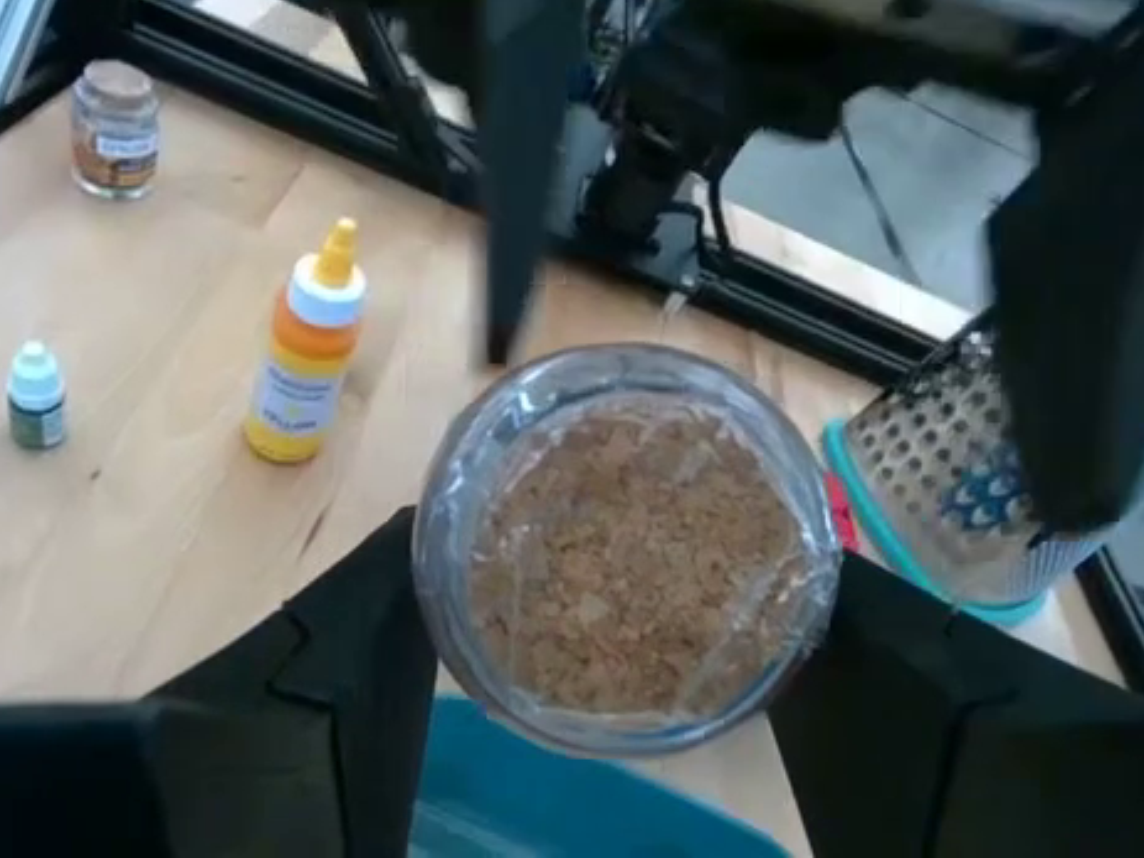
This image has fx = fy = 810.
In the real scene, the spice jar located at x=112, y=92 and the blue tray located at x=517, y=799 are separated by 0.37m, point to point.
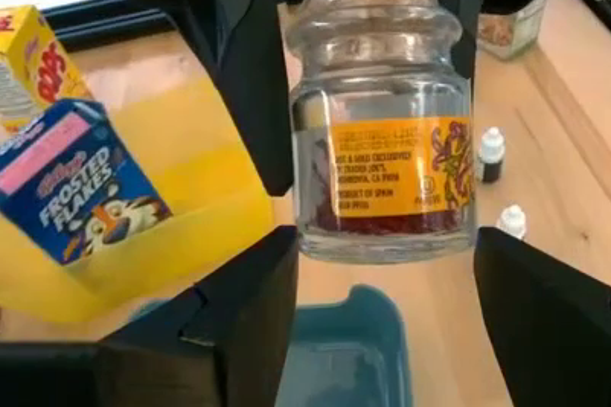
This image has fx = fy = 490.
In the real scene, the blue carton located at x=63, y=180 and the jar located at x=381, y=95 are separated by 0.25m, point to point.
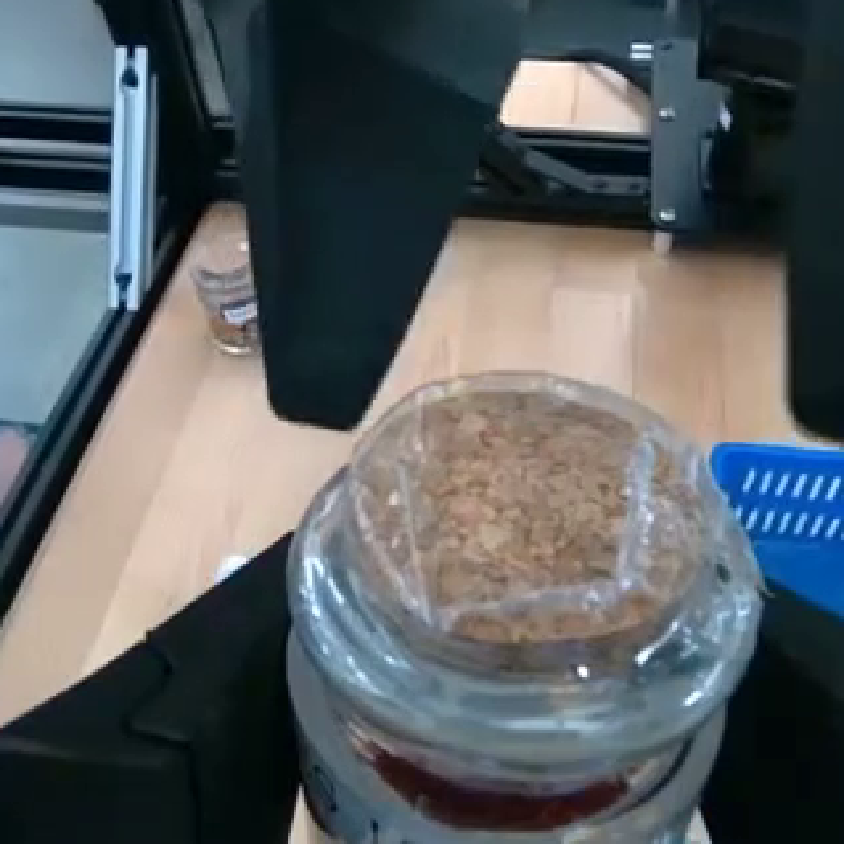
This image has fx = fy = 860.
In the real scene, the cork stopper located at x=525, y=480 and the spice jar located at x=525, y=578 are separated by 0.01m, point to point.
